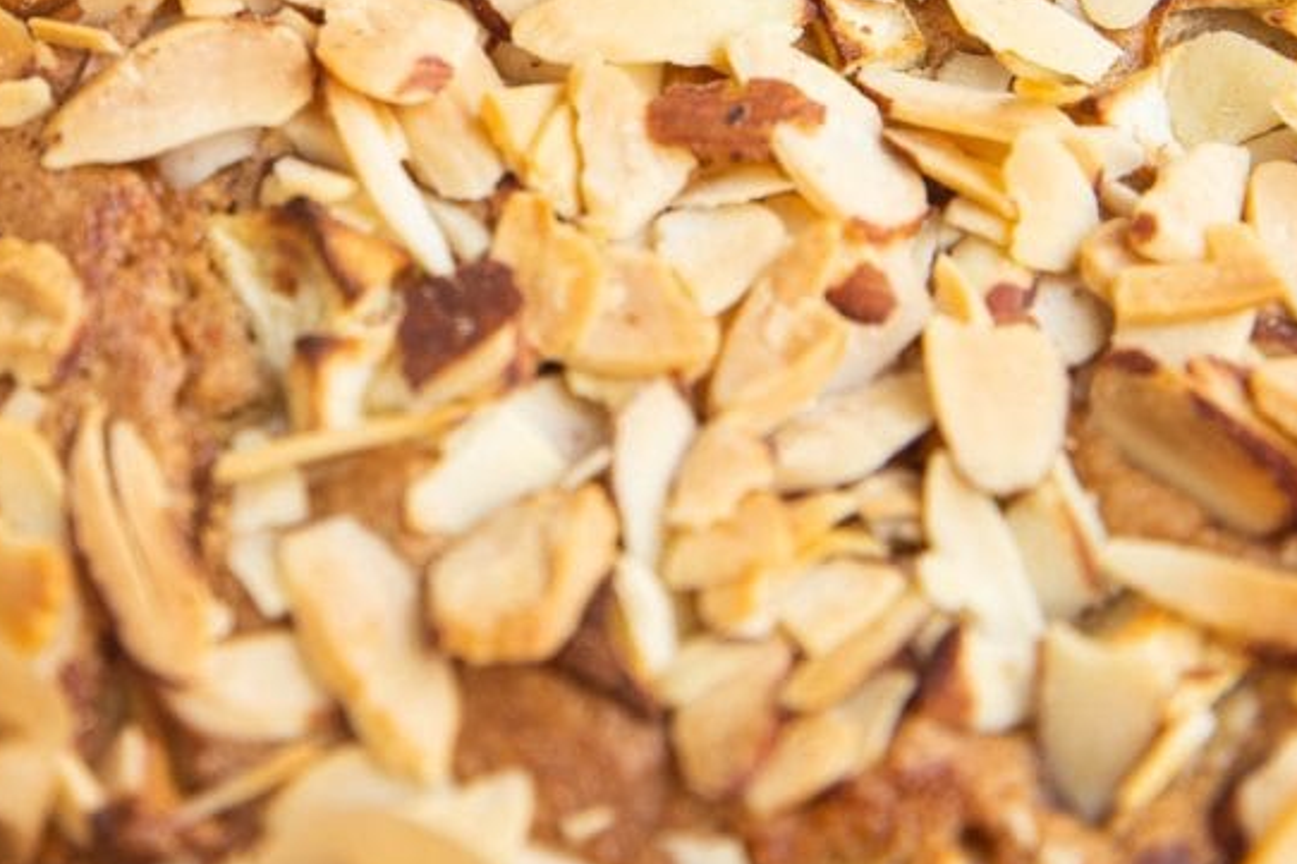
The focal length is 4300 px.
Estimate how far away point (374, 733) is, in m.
0.283
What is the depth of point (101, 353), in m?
0.300
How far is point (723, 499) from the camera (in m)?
0.290
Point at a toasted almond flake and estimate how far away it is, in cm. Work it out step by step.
Position in the image: (656, 15)
Endpoints: (513, 27), (802, 1)
Apparent size = sqrt((802 - 513)^2 + (27 - 1)^2) = 290 px
True size ≈ 2.1 cm
Distance = focal length * true size / apparent size = 4300 * 2.1 / 290 = 31.1 cm
